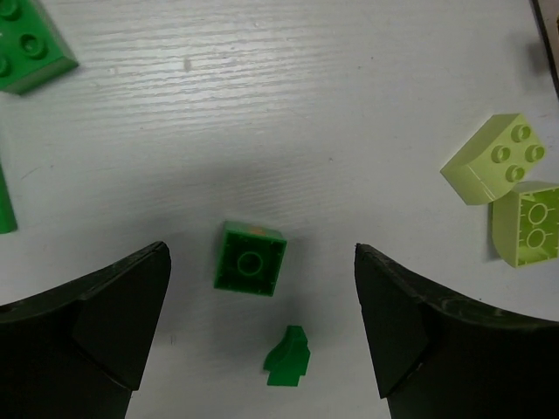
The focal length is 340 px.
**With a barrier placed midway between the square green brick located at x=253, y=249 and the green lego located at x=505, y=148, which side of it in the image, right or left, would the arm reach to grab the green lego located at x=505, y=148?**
Right

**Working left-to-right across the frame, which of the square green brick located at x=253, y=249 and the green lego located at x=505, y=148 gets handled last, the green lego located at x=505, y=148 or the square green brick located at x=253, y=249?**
The green lego

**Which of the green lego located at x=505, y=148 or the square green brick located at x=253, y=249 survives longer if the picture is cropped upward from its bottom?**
The green lego

